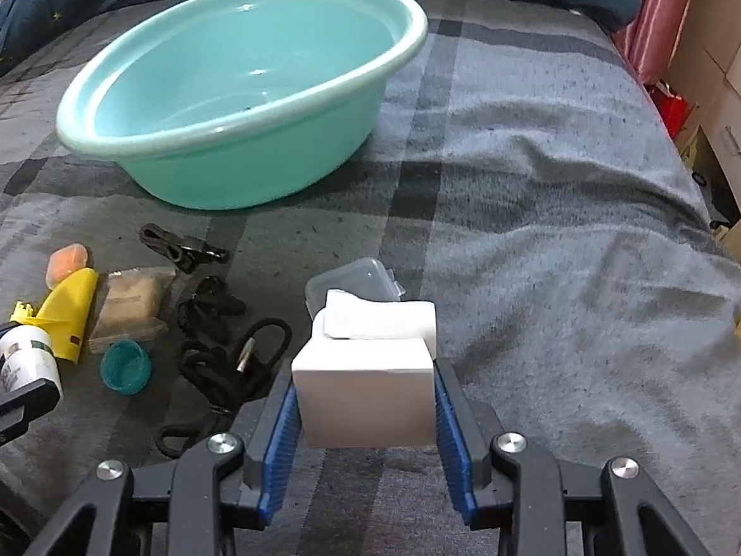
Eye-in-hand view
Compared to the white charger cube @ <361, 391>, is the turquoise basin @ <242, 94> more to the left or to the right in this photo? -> Left.
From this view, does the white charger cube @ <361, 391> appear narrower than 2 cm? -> No.
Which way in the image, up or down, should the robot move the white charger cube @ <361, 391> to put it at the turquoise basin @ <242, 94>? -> Up.
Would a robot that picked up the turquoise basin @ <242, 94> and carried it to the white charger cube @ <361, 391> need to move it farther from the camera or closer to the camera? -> Closer.
